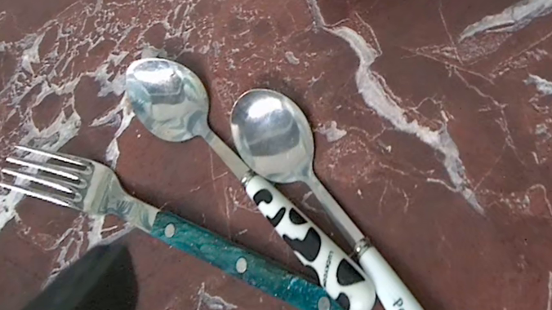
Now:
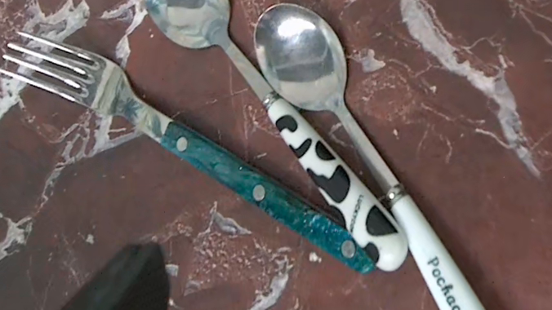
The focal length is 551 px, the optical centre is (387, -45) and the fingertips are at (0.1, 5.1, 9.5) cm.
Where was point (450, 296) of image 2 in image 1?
out of view
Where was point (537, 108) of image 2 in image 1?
[476, 152]
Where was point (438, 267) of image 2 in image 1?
[402, 306]
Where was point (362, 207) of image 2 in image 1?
[333, 262]
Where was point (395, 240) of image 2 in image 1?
[363, 287]
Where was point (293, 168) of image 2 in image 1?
[271, 238]
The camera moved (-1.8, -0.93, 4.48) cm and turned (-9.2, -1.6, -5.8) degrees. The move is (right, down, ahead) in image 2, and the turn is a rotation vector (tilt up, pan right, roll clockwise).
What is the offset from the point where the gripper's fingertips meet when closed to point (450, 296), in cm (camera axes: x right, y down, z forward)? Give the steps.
Same point in image 1: out of view, so can't triangulate
Depth by eye ≈ 19.9 cm
Right of the camera ≈ 2.3 cm
Down from the camera ≈ 11.5 cm
From the fingertips = (right, down, depth) - fingertips = (2.3, 11.5, 19.9) - (0.1, 5.1, 9.5) = (2.2, 6.4, 10.4) cm
Would closing now pinch that exact spot? no
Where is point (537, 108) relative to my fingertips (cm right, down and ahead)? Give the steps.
Same point in image 1: (476, 152)
Lens distortion: small
With the camera's turn undone = (476, 152) rotated by (9.2, 1.6, 5.8) degrees = (472, 66)
Shift in x = 472 - 537 = -65 px
Pixels from centre = 472 - 387 = 85 px
Depth = (focal length × move right - pixels from centre × move ahead) / shift = (551 × (-1.8) - 85 × 4.48) / (-65) = (-991.8 - 380.8) / (-65) = -1372.6 / (-65) = 21.1 cm
Right of the camera ≈ 5.8 cm
Down from the camera ≈ 5.5 cm
From the fingertips = (right, down, depth) - fingertips = (5.8, 5.5, 21.1) - (0.1, 5.1, 9.5) = (5.7, 0.4, 11.6) cm
Would closing now pinch that exact spot? no
